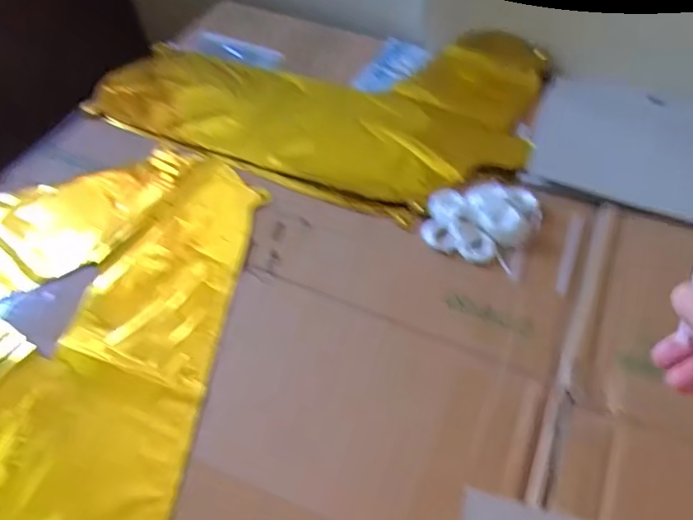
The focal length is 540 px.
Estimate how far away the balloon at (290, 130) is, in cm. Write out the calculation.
Endpoints: (83, 107), (546, 84)
Real size ≈ 44.9 cm
Apparent size = √((546 - 83)² + (107 - 84)²) = 464 px
Depth = focal length · real size / apparent size = 540 · 44.9 / 464 = 52.3 cm
